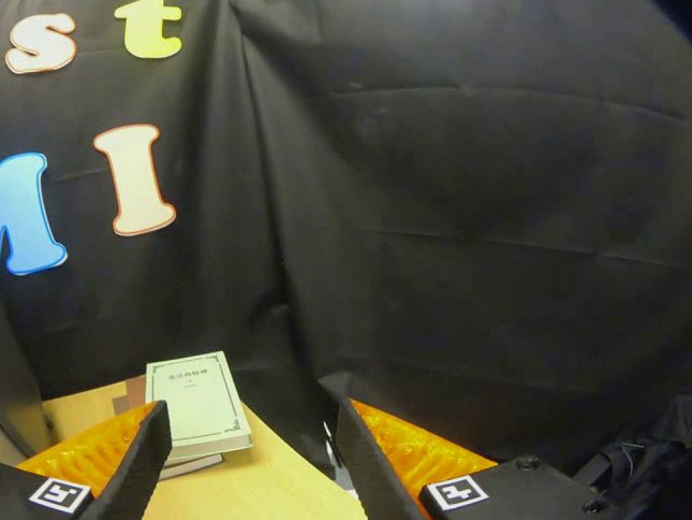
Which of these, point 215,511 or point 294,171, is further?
point 294,171

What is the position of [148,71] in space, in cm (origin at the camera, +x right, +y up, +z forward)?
(-45.1, 55.1, 63.1)

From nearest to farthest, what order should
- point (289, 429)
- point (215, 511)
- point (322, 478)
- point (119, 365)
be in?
point (215, 511), point (322, 478), point (119, 365), point (289, 429)

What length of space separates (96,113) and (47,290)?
1.527ft

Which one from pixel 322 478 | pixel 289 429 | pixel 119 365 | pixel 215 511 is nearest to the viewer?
pixel 215 511

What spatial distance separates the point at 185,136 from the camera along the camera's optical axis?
2.365 feet

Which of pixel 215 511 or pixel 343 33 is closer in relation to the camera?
pixel 215 511

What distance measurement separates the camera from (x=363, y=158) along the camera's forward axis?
718 millimetres

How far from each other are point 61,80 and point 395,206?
820mm

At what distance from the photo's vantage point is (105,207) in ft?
1.940

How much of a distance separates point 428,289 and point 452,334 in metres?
0.126

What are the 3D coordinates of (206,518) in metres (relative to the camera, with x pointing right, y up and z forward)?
(-0.183, -0.479, 0.370)

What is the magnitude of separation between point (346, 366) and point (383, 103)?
690mm

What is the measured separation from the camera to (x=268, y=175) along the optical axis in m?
0.768

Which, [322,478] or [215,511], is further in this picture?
[322,478]

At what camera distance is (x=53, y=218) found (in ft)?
1.632

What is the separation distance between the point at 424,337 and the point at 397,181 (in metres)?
0.384

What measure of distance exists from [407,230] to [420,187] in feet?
0.342

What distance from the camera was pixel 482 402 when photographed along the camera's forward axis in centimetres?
71.4

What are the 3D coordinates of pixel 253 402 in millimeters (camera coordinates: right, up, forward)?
(-237, -453, 857)

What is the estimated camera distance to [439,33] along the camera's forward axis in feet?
1.927

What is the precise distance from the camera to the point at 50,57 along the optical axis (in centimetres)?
42.6

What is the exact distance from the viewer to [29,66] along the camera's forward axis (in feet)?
1.273
